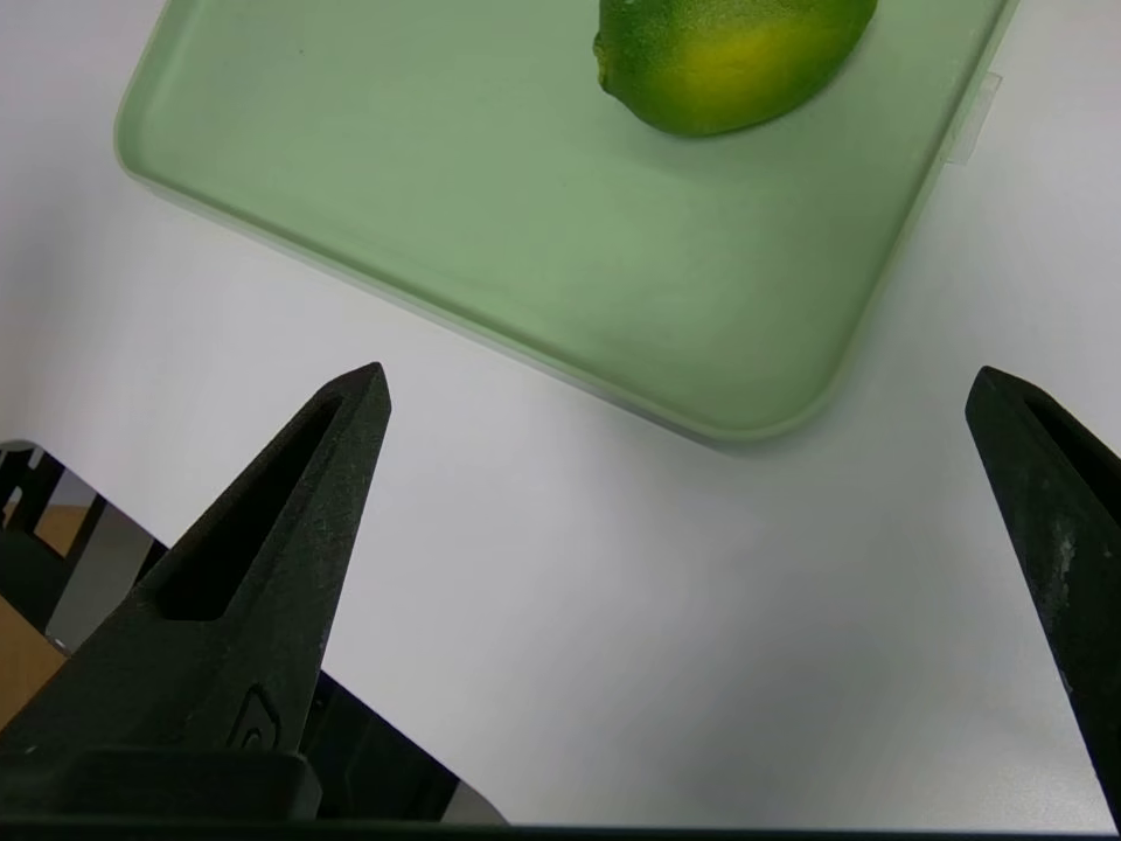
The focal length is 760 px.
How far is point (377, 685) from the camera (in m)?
0.28
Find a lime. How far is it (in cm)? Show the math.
Pixel: (732, 58)
Edge pixels: (598, 69), (837, 69)
Size in pixels = 837 - 598 = 239 px
True size ≈ 7.2 cm
Depth = focal length * true size / size in pixels = 760 * 7.2 / 239 = 22.9 cm
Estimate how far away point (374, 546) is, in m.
0.29
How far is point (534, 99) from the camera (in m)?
0.29
